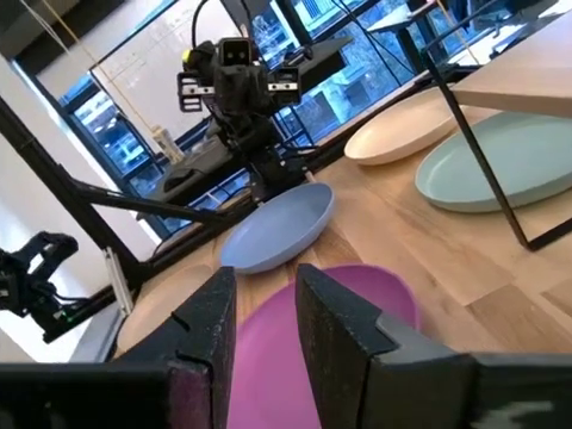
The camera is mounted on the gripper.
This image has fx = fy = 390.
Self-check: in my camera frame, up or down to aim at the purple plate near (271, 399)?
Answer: down
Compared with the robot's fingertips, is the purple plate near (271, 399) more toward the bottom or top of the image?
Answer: bottom
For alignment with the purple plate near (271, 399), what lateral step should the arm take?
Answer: 2.6 centimetres to the right
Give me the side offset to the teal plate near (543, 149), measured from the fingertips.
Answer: 30.9 centimetres to the right
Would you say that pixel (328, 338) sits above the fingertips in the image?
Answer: no
